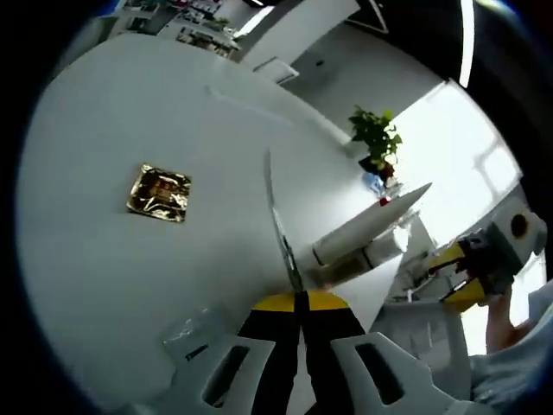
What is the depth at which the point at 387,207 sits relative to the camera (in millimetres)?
157

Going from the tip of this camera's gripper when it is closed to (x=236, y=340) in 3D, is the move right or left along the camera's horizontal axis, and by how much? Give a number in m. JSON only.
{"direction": "left", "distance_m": 0.020}

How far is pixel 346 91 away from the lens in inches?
82.50

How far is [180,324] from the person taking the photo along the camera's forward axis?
0.330 ft

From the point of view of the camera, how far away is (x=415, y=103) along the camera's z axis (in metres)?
1.64

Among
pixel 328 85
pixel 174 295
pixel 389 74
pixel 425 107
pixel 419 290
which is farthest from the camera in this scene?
pixel 328 85

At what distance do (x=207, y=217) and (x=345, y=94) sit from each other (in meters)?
2.68

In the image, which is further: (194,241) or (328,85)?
(328,85)

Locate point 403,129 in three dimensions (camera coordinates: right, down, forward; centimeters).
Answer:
(134.7, -103.7, 180.9)

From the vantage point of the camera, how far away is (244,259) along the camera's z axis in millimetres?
180

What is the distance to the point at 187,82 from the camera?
0.29 meters

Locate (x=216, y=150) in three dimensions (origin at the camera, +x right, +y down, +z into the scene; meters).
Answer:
(-0.115, -0.091, 0.242)

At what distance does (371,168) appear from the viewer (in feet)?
3.54

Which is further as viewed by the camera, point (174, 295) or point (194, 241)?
point (194, 241)

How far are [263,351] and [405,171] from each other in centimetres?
235.8

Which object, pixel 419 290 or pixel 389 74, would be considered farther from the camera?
pixel 389 74

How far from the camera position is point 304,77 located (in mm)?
2358

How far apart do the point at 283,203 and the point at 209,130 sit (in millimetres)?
173

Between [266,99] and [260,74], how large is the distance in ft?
1.89

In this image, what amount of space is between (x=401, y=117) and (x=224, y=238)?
246.7cm

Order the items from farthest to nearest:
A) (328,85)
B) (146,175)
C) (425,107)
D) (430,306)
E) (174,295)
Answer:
(328,85) > (425,107) > (430,306) > (146,175) > (174,295)

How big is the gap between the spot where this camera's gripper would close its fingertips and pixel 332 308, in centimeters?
4.8

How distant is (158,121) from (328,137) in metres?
0.82

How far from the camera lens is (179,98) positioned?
24.2cm

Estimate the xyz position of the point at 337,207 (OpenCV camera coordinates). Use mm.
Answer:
(101, -12, 422)

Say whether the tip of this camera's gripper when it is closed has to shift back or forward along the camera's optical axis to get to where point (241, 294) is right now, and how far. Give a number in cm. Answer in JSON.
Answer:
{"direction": "forward", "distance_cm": 3.1}

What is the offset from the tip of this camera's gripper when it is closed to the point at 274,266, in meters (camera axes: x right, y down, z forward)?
(-0.020, 0.010, 0.076)
